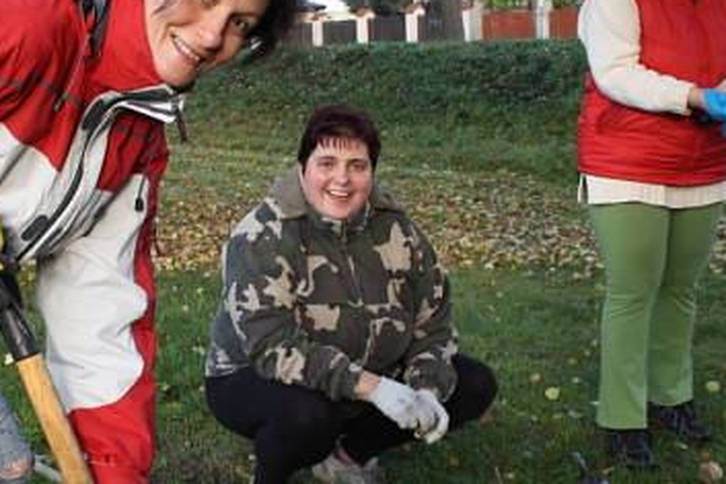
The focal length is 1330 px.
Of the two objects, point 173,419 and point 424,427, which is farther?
point 173,419

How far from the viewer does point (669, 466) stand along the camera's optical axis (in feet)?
16.5

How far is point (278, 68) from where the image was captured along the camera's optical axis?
2348cm

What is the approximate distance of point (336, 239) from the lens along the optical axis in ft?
14.7

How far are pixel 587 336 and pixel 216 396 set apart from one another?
340cm

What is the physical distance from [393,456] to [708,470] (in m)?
1.14

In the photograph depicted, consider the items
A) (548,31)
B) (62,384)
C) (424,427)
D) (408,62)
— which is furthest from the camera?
(548,31)

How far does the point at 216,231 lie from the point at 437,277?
7.15 meters

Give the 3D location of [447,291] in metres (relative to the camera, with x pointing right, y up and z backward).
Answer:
(0.29, -0.17, -4.69)

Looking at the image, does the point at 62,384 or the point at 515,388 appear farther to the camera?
the point at 515,388

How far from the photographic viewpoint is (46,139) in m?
2.56

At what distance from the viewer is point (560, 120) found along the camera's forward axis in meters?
17.8

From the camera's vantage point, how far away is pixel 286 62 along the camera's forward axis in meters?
23.4

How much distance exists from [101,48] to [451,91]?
1727cm

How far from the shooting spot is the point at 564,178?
15625 mm

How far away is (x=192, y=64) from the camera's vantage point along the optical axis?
260 centimetres

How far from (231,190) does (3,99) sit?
12552 mm

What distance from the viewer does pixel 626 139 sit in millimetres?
4860

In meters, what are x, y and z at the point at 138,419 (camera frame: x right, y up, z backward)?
(-0.50, -0.39, -2.91)

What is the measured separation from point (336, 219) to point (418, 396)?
65 centimetres

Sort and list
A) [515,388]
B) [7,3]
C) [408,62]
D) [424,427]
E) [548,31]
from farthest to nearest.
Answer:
[548,31] → [408,62] → [515,388] → [424,427] → [7,3]

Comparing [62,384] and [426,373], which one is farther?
[426,373]

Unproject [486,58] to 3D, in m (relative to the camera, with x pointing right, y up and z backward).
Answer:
(1.76, 2.65, -19.49)
